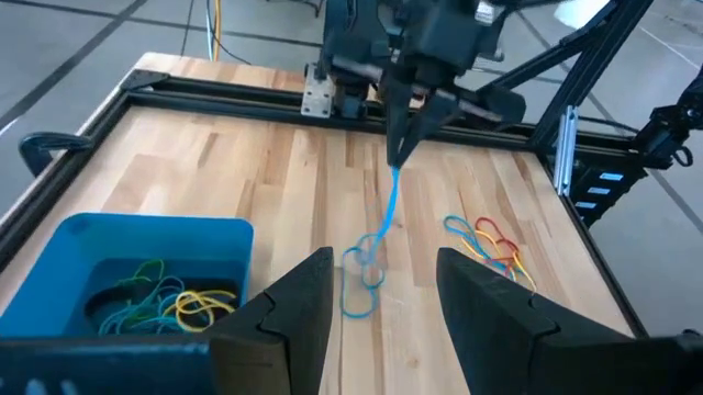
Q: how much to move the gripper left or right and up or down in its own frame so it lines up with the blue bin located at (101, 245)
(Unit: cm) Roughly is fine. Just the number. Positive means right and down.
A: -29, 12
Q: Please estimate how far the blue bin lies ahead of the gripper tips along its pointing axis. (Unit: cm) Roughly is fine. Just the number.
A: 25
